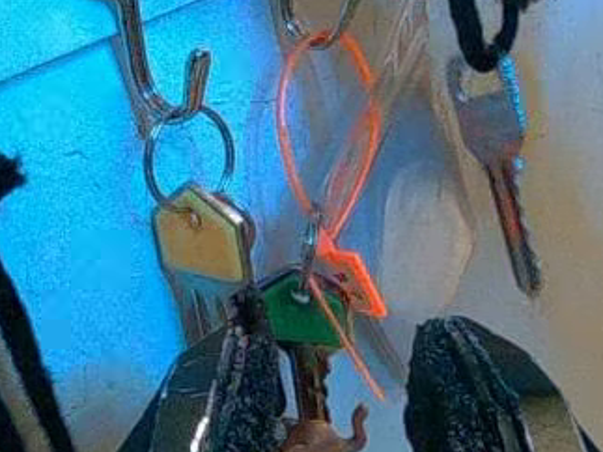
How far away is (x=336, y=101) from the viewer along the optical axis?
0.166 metres

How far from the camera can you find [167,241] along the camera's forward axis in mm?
132

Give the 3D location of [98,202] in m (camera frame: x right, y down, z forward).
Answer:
(-0.033, -0.004, 0.122)

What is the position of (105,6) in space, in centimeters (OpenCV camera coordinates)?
(-3.0, -3.4, 11.8)

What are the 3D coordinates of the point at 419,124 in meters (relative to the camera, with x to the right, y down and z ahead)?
(0.028, -0.025, 0.189)

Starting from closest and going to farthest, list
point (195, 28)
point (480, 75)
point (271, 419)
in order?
1. point (271, 419)
2. point (195, 28)
3. point (480, 75)

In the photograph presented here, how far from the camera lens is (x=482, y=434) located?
0.081 m

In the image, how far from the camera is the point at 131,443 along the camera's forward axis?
0.081 meters

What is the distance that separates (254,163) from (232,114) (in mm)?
11

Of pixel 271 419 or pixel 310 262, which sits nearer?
pixel 271 419

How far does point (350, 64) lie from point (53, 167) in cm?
7.6

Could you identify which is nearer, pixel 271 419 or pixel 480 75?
pixel 271 419

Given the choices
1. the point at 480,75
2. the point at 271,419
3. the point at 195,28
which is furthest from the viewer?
the point at 480,75

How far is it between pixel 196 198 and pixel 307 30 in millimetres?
49

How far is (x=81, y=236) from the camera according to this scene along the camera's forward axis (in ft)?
0.393

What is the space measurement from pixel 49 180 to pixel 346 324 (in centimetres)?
7.2

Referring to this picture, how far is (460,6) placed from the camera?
0.156 m

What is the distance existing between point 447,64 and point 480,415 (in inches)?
4.88

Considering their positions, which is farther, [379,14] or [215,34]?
[379,14]

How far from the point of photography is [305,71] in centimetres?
15.7

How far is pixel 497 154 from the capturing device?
17.8 centimetres

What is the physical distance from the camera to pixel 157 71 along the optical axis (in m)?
0.128
